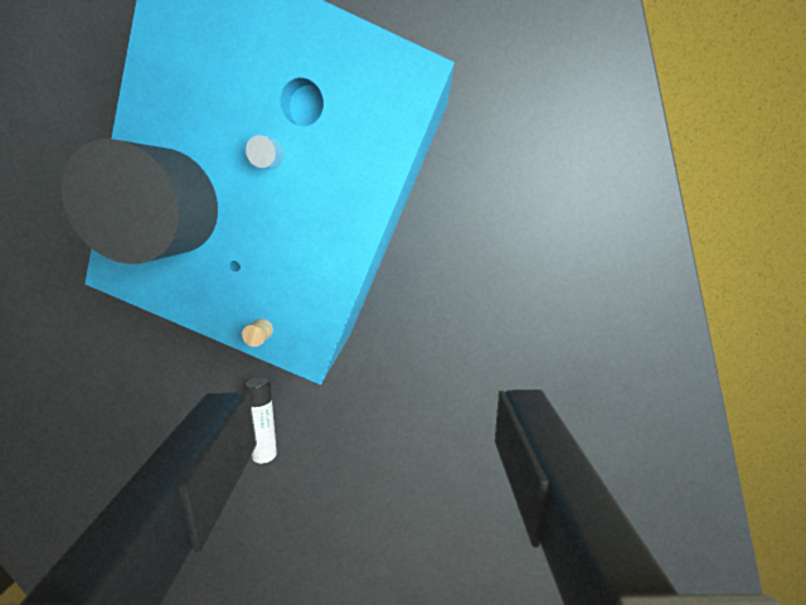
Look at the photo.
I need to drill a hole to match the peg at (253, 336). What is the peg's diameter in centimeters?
1.1 cm.

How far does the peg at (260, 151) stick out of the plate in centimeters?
1.0 cm.

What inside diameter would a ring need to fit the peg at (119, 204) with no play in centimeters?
5.0 cm.

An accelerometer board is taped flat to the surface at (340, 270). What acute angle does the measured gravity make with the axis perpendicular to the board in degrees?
0 deg.

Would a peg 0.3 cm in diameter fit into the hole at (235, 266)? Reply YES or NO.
YES.

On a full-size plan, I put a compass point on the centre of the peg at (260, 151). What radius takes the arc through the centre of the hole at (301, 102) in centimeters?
2.7 cm.

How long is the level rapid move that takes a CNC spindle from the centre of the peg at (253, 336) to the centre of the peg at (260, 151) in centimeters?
8.7 cm.

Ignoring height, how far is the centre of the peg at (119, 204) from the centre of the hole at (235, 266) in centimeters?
4.3 cm.

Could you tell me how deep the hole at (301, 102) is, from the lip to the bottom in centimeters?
1.2 cm.

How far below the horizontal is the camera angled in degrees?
73 deg.

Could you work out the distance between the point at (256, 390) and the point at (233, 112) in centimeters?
18.6 cm.

